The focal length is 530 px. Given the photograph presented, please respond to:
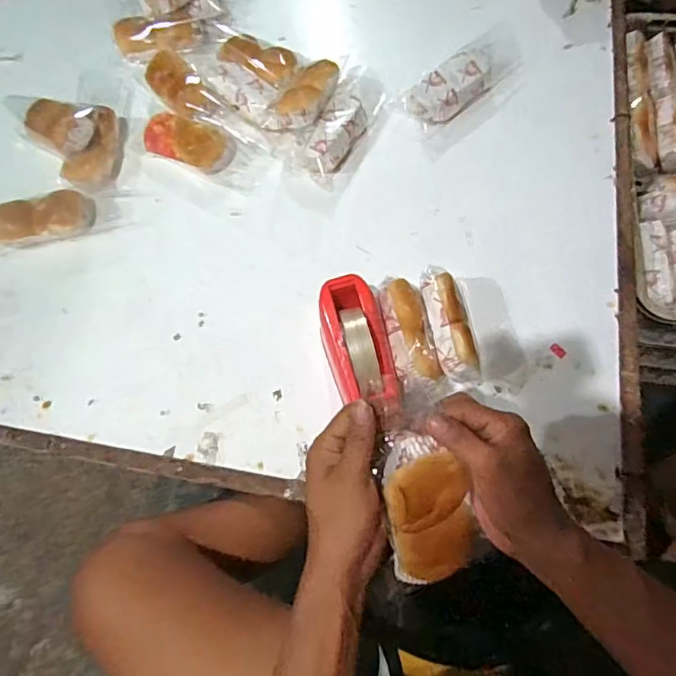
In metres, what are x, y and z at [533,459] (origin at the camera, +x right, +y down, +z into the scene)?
(0.148, 0.090, 0.404)

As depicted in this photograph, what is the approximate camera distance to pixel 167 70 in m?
0.86

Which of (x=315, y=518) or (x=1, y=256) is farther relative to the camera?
(x=1, y=256)

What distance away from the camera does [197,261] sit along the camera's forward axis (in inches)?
30.80

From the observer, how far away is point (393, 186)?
788 mm

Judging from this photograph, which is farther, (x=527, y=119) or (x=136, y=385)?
(x=527, y=119)

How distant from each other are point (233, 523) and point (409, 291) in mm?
346

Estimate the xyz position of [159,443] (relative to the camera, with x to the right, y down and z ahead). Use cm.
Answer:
(-22.2, 13.0, 68.8)

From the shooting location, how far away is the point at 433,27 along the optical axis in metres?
0.94

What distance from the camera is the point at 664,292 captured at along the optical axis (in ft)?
2.39

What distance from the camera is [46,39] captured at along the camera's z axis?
96.5 centimetres

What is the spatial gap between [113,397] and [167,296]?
15.2 cm

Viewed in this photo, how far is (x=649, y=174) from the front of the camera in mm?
858

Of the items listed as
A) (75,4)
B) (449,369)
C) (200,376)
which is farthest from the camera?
(75,4)

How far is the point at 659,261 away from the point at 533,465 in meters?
0.51

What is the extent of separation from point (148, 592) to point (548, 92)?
2.942 ft

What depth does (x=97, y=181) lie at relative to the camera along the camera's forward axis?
826 millimetres

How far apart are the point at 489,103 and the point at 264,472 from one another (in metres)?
0.67

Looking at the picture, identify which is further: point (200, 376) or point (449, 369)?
point (200, 376)

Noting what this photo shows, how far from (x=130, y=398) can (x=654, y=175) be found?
890 millimetres

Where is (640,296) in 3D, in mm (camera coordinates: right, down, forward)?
(427, -59, 730)

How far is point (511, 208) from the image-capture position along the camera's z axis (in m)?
0.76

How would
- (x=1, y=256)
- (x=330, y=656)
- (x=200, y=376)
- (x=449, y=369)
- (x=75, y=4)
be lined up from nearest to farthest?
(x=330, y=656)
(x=449, y=369)
(x=200, y=376)
(x=1, y=256)
(x=75, y=4)
